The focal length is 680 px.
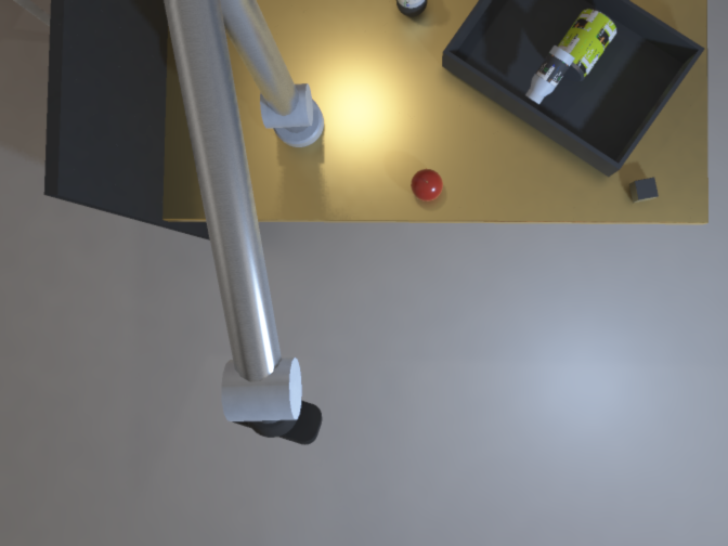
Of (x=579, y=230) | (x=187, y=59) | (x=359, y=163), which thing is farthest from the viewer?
(x=579, y=230)

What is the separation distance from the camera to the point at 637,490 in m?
1.922

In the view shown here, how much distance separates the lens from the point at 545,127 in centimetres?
123.9

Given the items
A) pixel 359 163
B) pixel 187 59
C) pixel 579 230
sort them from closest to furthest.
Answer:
pixel 187 59, pixel 359 163, pixel 579 230

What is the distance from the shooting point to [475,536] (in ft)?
6.432

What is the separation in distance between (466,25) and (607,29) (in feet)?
0.821

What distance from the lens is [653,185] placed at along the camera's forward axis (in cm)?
122.1

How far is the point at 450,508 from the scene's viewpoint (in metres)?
1.971

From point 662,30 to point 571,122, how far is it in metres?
0.218

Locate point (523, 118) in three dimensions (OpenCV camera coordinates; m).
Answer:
(0.300, -0.290, 1.273)

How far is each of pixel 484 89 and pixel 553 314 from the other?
0.900 meters

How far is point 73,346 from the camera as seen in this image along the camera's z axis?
209.9 cm

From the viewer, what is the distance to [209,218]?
2.443 feet

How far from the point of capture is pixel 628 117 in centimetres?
126.3

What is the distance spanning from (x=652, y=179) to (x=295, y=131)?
26.04 inches

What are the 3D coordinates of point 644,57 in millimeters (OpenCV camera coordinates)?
(525, -403, 1265)

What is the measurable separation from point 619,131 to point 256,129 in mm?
692

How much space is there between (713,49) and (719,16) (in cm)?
9.7

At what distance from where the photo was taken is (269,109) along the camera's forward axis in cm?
117.9

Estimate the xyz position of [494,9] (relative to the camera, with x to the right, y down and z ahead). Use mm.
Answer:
(249, -504, 1295)

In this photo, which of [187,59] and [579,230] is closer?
[187,59]
